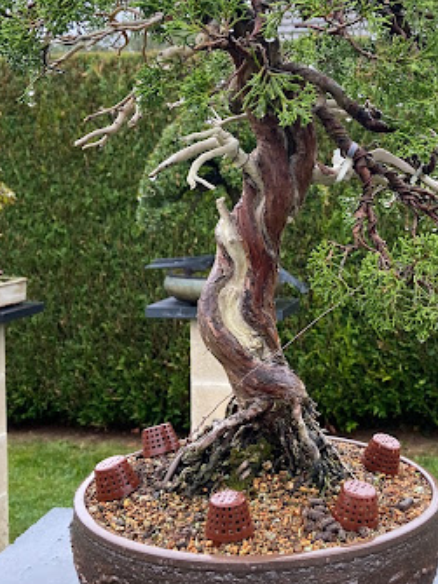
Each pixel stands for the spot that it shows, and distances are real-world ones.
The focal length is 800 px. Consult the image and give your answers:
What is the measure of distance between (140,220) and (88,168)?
7.67 ft

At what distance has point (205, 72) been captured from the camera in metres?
1.14

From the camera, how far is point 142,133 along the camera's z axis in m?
5.32

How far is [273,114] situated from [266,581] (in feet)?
2.44

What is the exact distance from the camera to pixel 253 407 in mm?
1398

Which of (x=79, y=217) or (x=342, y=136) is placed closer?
(x=342, y=136)

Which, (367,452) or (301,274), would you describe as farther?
(301,274)

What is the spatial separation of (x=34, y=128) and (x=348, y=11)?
477 centimetres

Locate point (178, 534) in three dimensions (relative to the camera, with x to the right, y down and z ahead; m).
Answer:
(-0.06, 0.36, 1.22)

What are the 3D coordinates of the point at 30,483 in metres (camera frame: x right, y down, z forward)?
(-1.12, 1.14, 4.98)

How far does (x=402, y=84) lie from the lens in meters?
1.18

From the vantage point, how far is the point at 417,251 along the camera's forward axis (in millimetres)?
1352

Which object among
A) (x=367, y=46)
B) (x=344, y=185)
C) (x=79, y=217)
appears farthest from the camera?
(x=79, y=217)

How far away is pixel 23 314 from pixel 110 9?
2642 mm

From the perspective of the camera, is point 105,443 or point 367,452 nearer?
point 367,452

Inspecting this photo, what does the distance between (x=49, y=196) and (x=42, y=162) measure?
24cm

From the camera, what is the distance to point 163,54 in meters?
1.27

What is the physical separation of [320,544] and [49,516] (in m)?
0.82

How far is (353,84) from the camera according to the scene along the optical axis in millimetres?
1178

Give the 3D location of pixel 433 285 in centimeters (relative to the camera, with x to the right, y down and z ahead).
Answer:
(38, -1, 139)

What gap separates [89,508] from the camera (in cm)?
135

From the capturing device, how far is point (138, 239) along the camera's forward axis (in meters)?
5.52

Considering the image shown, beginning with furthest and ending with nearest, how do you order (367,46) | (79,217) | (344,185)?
(79,217) > (344,185) > (367,46)
